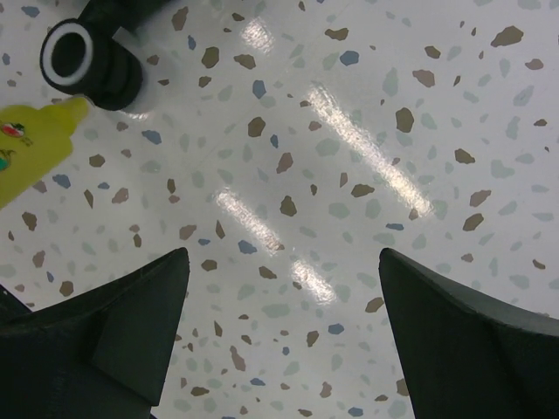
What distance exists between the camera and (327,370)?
0.354 meters

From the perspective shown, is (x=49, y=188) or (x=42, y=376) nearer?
(x=42, y=376)

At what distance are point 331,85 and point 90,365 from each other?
0.904 ft

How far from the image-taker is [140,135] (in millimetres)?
315

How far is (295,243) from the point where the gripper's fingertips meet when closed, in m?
0.178

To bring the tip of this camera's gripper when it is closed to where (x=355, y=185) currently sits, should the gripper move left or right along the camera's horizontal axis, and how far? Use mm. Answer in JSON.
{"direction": "right", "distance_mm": 64}

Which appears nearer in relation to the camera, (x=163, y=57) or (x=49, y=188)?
(x=163, y=57)

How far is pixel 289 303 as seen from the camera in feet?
1.118

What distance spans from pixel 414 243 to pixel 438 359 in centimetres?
24.2

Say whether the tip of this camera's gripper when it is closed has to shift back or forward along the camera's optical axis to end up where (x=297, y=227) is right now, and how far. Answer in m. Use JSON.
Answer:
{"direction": "forward", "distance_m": 0.174}

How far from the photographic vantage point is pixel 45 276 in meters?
0.353

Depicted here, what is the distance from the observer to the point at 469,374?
7.6 cm

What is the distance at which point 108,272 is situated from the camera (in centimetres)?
34.7

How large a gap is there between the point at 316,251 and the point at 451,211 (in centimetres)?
12.8

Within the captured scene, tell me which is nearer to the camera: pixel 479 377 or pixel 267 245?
pixel 479 377

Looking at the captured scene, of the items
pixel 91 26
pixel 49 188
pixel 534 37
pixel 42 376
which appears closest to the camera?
pixel 42 376

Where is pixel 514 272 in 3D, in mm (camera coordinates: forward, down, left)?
(319, 54, -213)

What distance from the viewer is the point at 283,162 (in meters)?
0.311

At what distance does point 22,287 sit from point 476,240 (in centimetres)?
45.8

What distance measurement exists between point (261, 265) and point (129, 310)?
0.799ft

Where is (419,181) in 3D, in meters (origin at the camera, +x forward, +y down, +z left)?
(0.307, -0.030, -0.119)

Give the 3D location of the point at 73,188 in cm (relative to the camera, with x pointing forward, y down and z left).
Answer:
(33.0, -2.6, 20.6)

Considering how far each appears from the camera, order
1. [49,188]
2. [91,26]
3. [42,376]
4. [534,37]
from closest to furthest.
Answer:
[42,376]
[91,26]
[534,37]
[49,188]

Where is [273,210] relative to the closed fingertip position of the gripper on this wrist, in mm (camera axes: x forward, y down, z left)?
(172, -22, 10)

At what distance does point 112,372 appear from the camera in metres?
0.083

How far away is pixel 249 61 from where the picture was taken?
0.968ft

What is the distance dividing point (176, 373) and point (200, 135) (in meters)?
0.252
